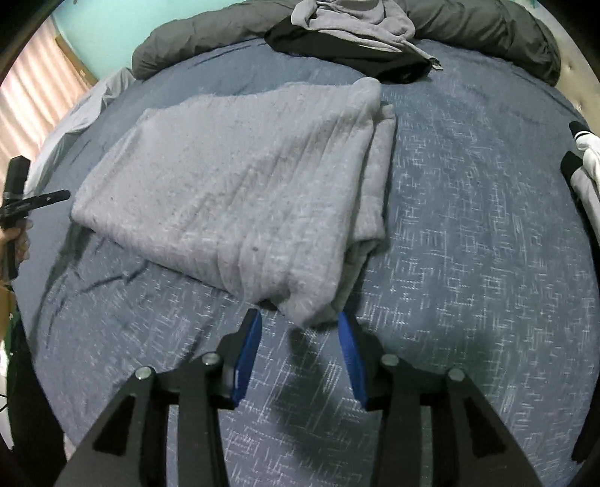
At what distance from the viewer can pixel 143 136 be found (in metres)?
0.300

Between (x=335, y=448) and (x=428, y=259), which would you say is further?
(x=428, y=259)

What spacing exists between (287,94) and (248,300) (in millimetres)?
276

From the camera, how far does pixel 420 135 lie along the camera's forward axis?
20.5 centimetres

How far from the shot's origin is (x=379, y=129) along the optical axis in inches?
7.52

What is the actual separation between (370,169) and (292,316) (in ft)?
0.404

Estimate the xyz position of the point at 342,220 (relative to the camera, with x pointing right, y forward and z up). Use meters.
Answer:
(0.027, 0.138, 0.021)

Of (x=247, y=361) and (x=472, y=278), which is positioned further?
(x=472, y=278)

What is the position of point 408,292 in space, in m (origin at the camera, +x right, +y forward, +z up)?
(0.075, 0.143, -0.025)

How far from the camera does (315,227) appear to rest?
0.461ft

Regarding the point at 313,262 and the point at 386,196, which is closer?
the point at 313,262

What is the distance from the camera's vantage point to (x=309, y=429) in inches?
4.50

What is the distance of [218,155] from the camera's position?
226mm

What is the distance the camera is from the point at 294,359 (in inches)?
5.56

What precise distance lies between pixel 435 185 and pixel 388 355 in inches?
6.52

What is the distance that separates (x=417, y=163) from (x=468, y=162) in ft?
0.210

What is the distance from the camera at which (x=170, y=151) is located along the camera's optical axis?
9.90 inches
